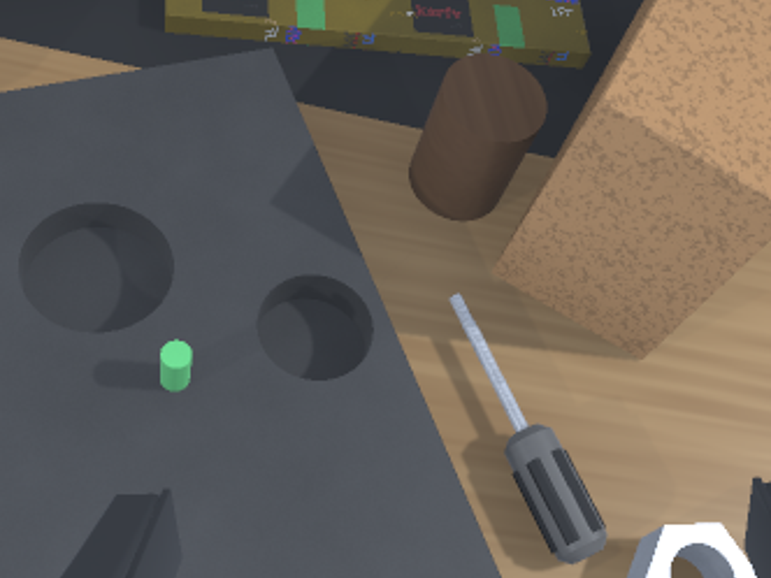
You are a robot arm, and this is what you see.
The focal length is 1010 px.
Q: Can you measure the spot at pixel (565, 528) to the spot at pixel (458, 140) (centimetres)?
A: 12
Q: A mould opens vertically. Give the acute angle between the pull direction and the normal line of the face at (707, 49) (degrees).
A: 0
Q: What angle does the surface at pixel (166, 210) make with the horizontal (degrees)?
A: 0
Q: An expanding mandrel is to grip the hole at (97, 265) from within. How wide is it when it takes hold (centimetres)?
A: 4
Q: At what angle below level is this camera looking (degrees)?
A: 60
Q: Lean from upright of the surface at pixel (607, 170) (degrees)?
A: 0
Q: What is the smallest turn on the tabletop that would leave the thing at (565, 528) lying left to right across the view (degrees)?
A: 65
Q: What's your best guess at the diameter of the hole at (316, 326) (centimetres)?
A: 3
